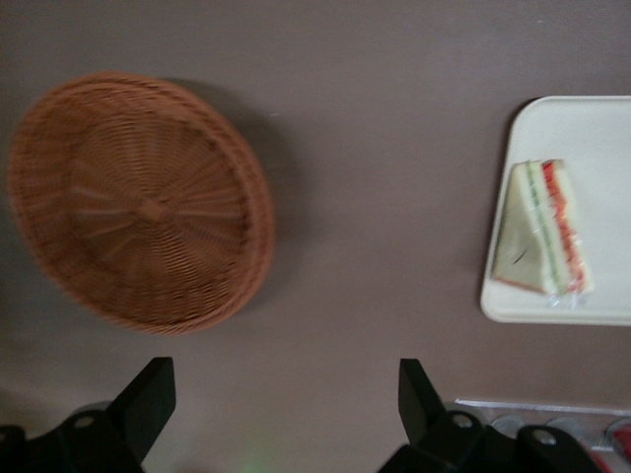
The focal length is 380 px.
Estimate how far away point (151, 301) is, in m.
0.481
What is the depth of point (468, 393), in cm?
54.1
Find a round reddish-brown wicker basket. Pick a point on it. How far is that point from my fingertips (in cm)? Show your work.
Where the fingertips would meet: at (289, 364), depth ≈ 16.3 cm
Round reddish-brown wicker basket: at (138, 202), depth ≈ 44.5 cm
Ahead = object depth − fingertip depth = 44.5 − 16.3 = 28.2 cm
Right of the fingertips ≈ -19.8 cm
Down from the fingertips ≈ -9.8 cm
Straight-line distance = √(ahead² + right² + down²) = √(28.2² + (-19.8)² + (-9.8)²) = 35.8 cm
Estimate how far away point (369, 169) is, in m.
0.428
